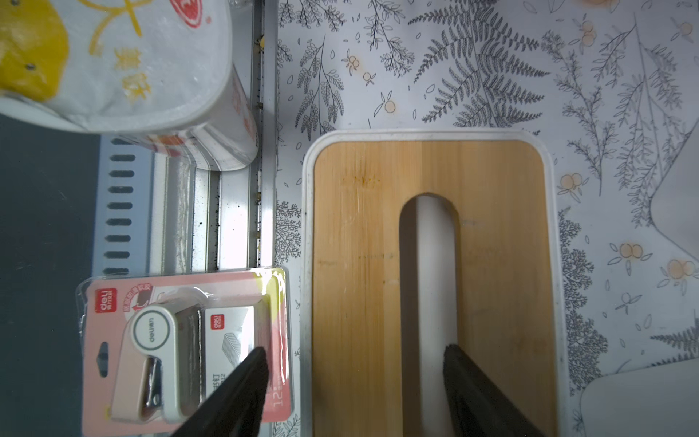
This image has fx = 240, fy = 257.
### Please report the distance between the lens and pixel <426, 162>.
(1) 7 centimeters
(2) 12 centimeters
(2) 12 centimeters

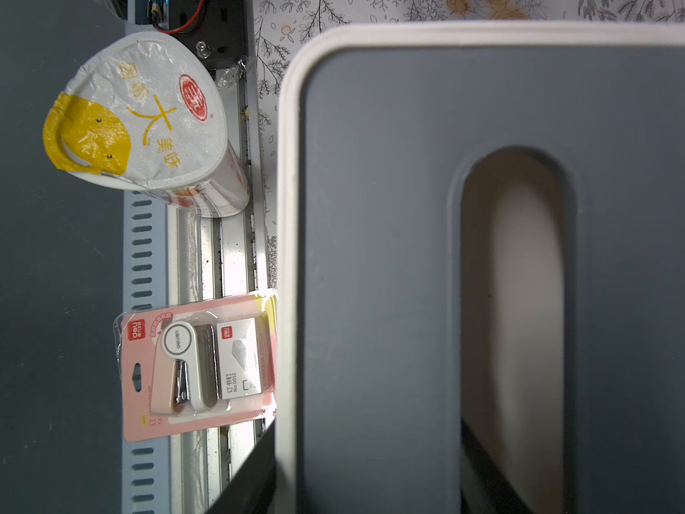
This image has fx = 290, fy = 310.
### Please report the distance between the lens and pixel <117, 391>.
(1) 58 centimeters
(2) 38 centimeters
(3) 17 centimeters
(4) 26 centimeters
(4) 26 centimeters

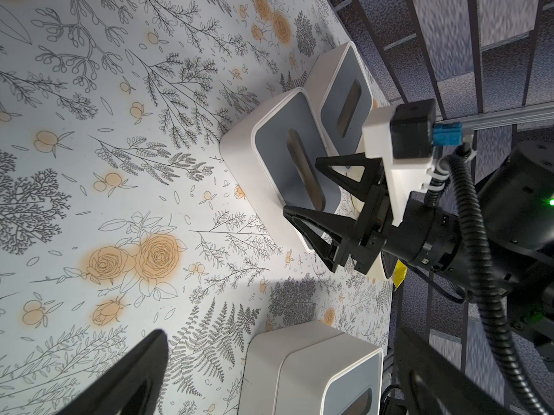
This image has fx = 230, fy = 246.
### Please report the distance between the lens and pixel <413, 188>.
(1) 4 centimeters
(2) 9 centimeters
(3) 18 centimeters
(3) 18 centimeters

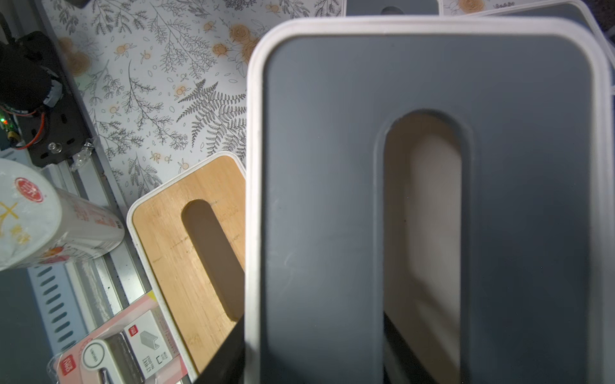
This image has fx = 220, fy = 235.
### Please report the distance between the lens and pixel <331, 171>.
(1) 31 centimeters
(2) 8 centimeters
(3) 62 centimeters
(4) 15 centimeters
(2) 8 centimeters

